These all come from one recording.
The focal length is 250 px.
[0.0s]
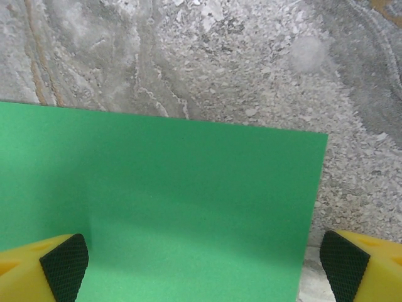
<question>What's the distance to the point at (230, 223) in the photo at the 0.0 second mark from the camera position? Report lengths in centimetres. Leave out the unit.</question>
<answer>9.4</answer>
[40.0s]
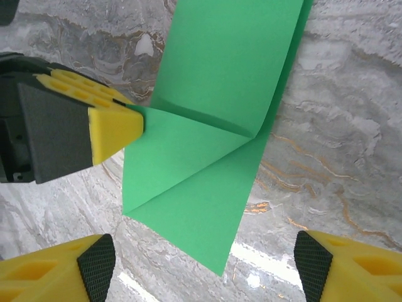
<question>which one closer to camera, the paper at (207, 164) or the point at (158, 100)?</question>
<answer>paper at (207, 164)</answer>
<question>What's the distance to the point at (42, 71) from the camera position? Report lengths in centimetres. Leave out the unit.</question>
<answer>14.7</answer>
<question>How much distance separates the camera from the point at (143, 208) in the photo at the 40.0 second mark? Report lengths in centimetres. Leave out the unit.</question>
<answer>19.3</answer>
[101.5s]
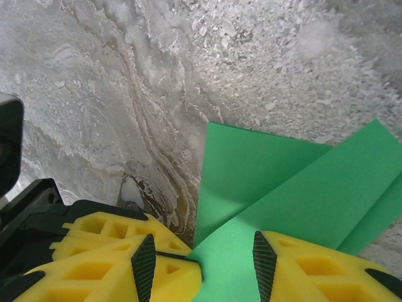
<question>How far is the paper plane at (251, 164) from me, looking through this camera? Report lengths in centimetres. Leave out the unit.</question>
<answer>10.1</answer>
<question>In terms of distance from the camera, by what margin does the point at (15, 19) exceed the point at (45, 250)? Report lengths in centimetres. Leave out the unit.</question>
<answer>11.6</answer>
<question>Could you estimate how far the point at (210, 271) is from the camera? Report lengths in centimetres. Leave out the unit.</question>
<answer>11.5</answer>
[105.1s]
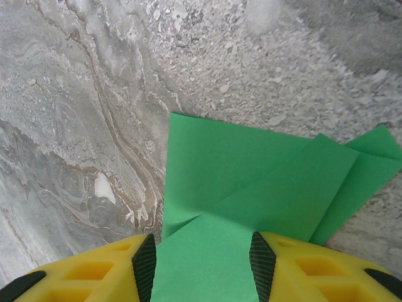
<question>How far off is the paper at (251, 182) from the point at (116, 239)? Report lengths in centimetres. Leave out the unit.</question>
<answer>10.5</answer>
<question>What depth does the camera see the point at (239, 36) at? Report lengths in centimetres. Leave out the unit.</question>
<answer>8.4</answer>
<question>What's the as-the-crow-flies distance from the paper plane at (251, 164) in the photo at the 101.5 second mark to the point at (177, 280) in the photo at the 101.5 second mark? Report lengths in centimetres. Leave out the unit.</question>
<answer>5.9</answer>
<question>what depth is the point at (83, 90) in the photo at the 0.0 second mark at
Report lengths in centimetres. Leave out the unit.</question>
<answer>9.0</answer>
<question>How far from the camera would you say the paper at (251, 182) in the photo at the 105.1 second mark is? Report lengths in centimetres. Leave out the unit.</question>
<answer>8.9</answer>
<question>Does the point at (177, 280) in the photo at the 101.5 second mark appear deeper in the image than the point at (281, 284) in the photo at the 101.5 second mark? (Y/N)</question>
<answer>Y</answer>
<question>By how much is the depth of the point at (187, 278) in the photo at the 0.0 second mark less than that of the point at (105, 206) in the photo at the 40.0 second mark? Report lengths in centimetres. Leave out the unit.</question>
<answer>12.4</answer>
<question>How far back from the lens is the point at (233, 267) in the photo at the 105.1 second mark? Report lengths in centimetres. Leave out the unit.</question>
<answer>10.0</answer>
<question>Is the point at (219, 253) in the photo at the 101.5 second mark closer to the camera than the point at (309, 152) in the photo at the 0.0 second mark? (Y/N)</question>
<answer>N</answer>
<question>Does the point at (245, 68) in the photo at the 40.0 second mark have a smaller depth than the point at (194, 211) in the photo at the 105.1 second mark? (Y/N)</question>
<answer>N</answer>
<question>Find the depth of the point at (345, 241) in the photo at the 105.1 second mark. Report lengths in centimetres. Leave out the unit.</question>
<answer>7.6</answer>
